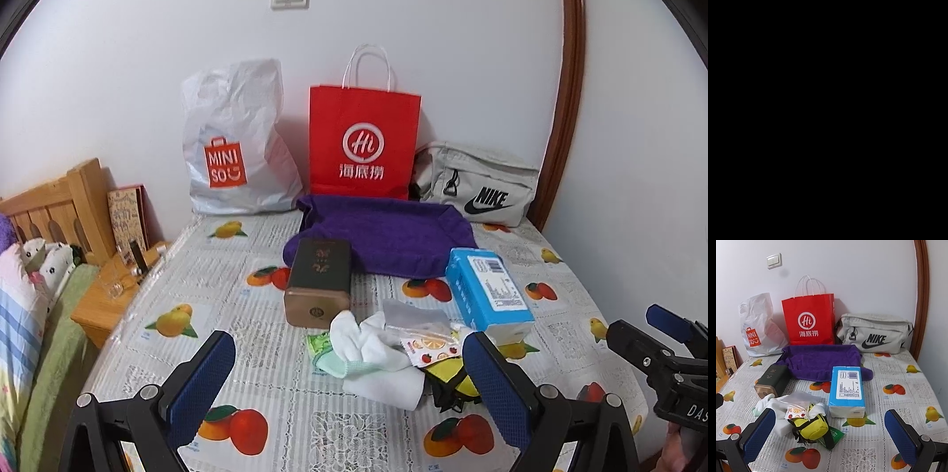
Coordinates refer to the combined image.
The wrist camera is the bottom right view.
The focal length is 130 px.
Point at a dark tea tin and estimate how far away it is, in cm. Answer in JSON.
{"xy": [772, 383], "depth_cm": 36.3}
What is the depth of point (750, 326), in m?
0.499
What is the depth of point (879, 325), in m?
0.530
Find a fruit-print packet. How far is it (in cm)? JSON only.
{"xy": [796, 411], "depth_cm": 29.8}
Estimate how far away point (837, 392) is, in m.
0.326
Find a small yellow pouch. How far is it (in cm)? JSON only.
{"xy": [813, 428], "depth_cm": 25.5}
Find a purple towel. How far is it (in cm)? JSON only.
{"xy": [821, 362], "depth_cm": 54.2}
